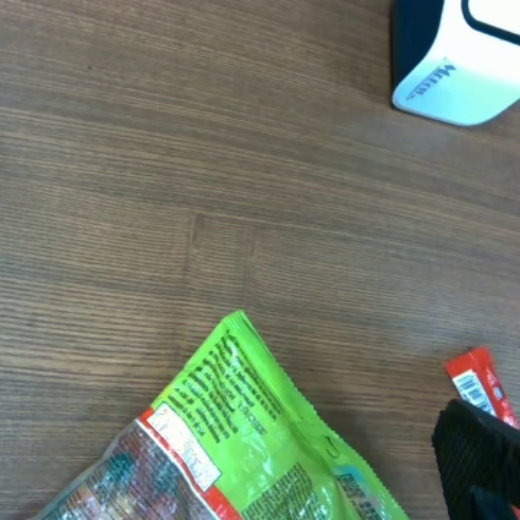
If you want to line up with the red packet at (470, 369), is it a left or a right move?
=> right
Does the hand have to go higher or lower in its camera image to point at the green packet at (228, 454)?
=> down
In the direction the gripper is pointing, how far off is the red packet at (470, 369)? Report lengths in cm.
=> 17.5
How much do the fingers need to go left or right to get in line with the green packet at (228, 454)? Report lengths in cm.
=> 1.1 right
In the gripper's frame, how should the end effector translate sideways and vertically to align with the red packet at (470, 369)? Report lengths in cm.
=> 17.4 right, 12.7 down
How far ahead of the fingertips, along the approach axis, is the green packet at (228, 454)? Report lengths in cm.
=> 9.1
